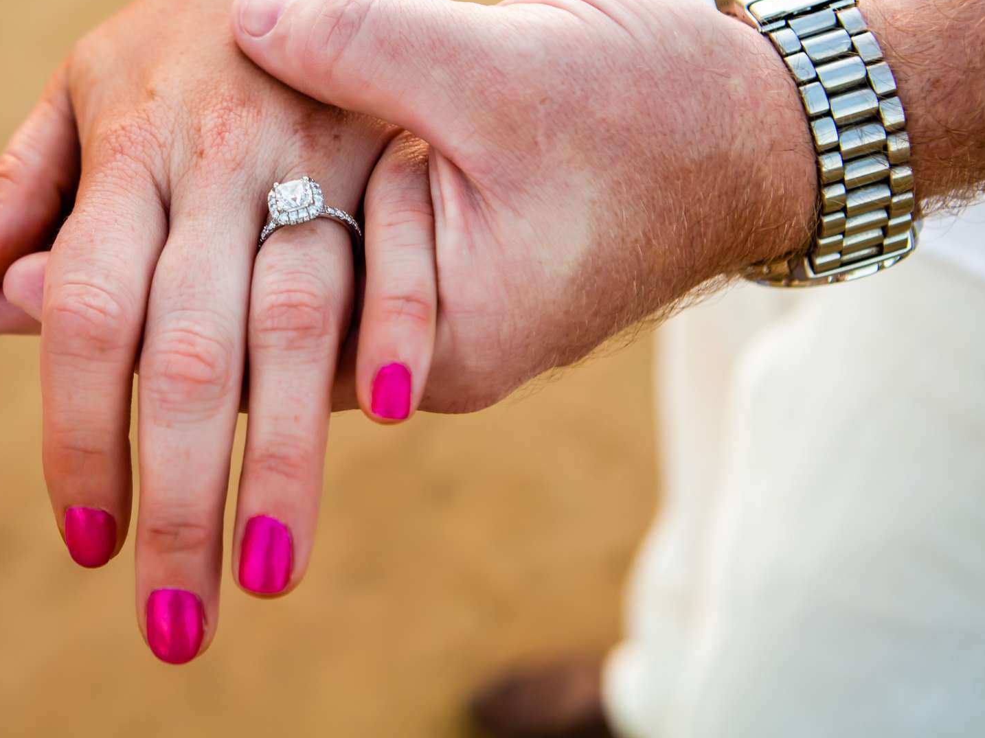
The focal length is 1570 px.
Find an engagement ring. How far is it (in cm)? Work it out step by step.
Position in the image: (299, 206)
Opposite edges: (266, 204), (357, 221)
Apparent size = √((357 − 266)² + (221 − 204)²) = 93 px
Physical size ≈ 2.0 cm
Depth = focal length × physical size / apparent size = 1570 × 2.0 / 93 = 33.8 cm
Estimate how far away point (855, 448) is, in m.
0.422
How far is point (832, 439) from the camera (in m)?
0.427
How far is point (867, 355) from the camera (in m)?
0.421
